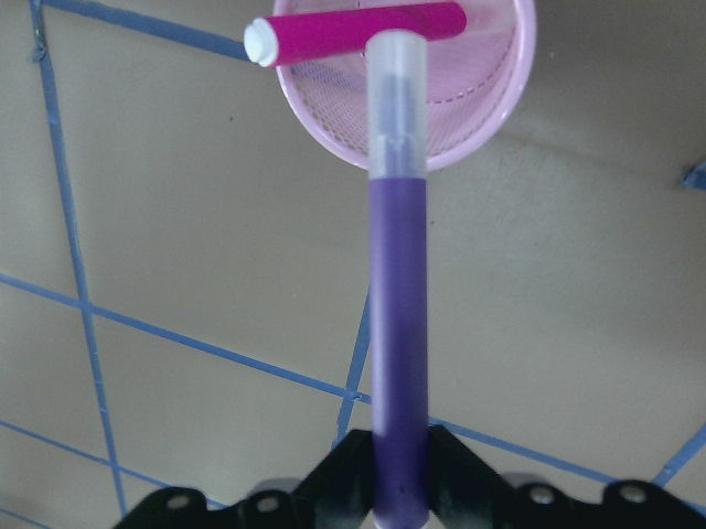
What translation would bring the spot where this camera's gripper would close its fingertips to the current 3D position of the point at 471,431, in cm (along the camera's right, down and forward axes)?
(7.8, 7.1, 23.9)

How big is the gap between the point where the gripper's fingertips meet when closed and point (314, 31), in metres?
0.14

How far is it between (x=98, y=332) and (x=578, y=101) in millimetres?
418

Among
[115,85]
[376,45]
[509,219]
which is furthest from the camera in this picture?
[115,85]

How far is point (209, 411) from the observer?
0.47 metres

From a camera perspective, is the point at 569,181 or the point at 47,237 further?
the point at 47,237

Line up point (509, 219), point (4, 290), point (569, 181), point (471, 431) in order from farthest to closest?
point (4, 290) > point (471, 431) > point (509, 219) > point (569, 181)

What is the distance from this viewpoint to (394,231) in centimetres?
13.6

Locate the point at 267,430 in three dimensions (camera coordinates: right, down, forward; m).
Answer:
(-0.081, 0.149, 0.466)

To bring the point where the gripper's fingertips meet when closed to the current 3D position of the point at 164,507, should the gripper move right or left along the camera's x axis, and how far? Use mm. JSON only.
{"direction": "left", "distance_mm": 48}

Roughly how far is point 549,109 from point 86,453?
23.18 inches

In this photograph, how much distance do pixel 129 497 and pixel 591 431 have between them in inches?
20.55

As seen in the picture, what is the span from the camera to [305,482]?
11.2cm

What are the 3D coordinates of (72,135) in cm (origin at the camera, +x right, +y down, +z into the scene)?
(-19.4, -9.0, 34.9)

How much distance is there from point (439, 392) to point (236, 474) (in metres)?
0.26

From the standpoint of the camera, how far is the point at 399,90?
134mm

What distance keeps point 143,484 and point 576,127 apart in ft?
1.87

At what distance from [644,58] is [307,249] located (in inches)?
8.60

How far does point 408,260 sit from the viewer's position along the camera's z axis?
5.37 inches

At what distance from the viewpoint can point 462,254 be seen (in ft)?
1.05

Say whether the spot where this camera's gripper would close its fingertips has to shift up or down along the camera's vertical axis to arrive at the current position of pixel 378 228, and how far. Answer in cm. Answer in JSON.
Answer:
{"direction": "up", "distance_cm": 6.8}

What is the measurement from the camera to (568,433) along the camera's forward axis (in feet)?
1.23

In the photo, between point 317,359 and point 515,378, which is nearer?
point 515,378

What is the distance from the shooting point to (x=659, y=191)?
26.9cm

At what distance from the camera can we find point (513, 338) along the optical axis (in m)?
0.34

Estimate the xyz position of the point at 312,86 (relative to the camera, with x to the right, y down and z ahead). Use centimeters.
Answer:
(-1.7, -7.1, 20.1)

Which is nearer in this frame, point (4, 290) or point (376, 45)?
point (376, 45)
